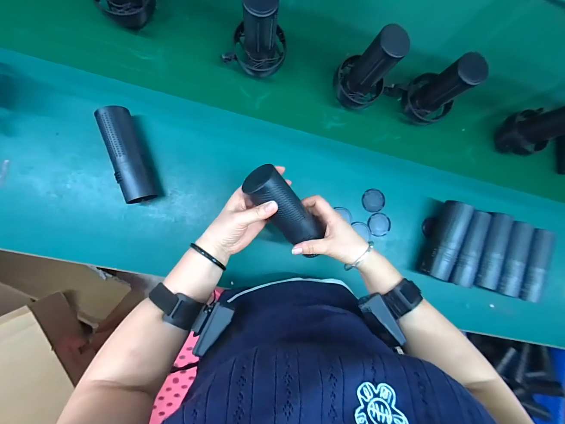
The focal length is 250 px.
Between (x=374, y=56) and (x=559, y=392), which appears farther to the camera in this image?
(x=559, y=392)

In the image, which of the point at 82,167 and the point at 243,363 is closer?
the point at 243,363

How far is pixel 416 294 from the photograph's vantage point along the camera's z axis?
351 millimetres

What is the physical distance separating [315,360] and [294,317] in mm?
118

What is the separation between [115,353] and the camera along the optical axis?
28.0 cm

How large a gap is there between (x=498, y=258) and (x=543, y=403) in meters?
1.229

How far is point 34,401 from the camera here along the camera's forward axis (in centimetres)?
45.2

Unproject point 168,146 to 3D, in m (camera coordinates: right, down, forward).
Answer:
(-0.222, -0.128, 0.496)

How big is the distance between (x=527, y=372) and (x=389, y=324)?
1.321 m

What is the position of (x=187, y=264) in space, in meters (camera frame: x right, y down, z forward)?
(-0.125, 0.069, 0.334)

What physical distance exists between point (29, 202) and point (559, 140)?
119.3 cm

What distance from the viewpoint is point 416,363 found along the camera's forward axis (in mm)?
204

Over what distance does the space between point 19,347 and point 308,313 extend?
0.527 meters

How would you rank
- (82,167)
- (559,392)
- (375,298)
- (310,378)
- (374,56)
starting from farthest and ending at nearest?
(559,392)
(82,167)
(374,56)
(375,298)
(310,378)

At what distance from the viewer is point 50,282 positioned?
0.797m

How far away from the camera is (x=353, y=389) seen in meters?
0.182

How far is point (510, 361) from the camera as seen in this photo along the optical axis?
3.547 ft

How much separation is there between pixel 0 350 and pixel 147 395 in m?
0.365

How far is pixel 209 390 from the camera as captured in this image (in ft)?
0.579

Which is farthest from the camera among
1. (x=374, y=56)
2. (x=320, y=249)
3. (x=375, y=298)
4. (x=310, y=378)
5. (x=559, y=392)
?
(x=559, y=392)

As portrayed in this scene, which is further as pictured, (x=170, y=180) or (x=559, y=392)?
(x=559, y=392)

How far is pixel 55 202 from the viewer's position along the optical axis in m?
0.462

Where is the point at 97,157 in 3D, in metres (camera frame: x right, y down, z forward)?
(-0.345, -0.102, 0.472)
